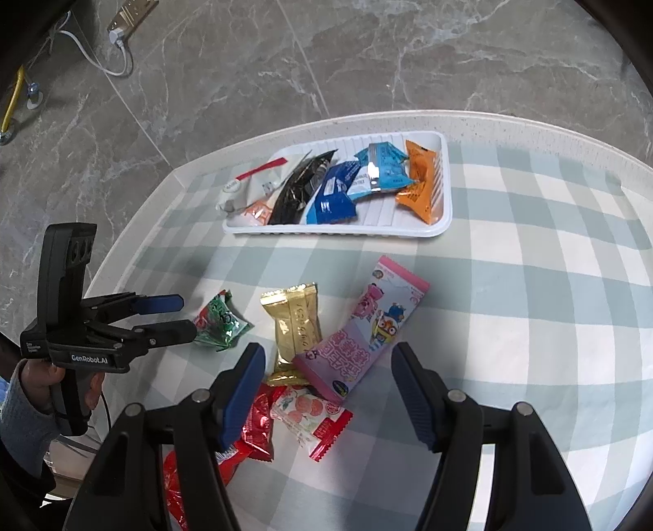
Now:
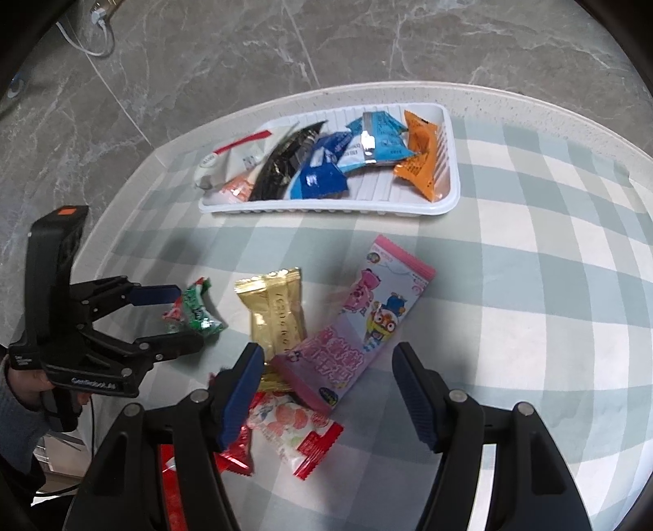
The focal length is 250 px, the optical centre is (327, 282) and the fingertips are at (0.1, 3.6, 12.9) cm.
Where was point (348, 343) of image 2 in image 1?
[357, 343]
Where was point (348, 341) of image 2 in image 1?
[356, 342]
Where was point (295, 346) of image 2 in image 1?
[313, 347]
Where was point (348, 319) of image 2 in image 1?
[357, 324]
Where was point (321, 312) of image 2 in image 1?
[334, 320]
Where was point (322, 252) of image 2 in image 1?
[334, 270]
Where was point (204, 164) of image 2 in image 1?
[227, 189]
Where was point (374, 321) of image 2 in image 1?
[378, 326]
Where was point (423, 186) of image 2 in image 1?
[421, 211]
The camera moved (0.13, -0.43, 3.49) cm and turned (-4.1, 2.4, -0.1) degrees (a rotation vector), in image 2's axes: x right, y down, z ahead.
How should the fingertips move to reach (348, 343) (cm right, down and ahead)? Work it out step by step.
Match in image 1: (357, 343)
Lens distortion: small
With the camera's turn undone = (357, 343) rotated by (4.1, -2.4, 0.1) degrees = (346, 324)
Shift in y = 324 - 343 = -19 px
Pixels from centre = 324 - 282 = 42 px
Depth = (focal length · move down - pixels from centre · move ahead) / shift = (250 · (-0.43) - 42 · 3.49) / (-19) = (-107.5 - 146.58) / (-19) = -254.08 / (-19) = 13.4 cm
Right of the camera ≈ 1.2 cm
Down from the camera ≈ 3.4 cm
From the fingertips = (right, down, depth) - fingertips = (1.2, 3.4, 13.4) - (0.1, 3.6, 12.9) = (1.1, -0.2, 0.5) cm
Between the fingers? maybe
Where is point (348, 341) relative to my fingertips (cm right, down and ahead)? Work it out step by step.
Match in image 1: (356, 342)
Lens distortion: small
With the camera's turn undone = (356, 342) rotated by (4.1, -2.4, 0.1) degrees = (345, 323)
Shift in y = 323 - 341 = -18 px
Pixels from centre = 323 - 282 = 41 px
Depth = (focal length · move down - pixels from centre · move ahead) / shift = (250 · (-0.43) - 41 · 3.49) / (-18) = (-107.5 - 143.09) / (-18) = -250.59 / (-18) = 13.9 cm
Right of the camera = (x - centre x) · depth / focal length = (348 - 327) · 13.9 / 250 = 1.2 cm
Down from the camera = (y - centre y) · depth / focal length = (341 - 282) · 13.9 / 250 = 3.3 cm
From the fingertips = (right, down, depth) - fingertips = (1.2, 3.3, 13.9) - (0.1, 3.6, 12.9) = (1.1, -0.3, 1.0) cm
Between the fingers? maybe
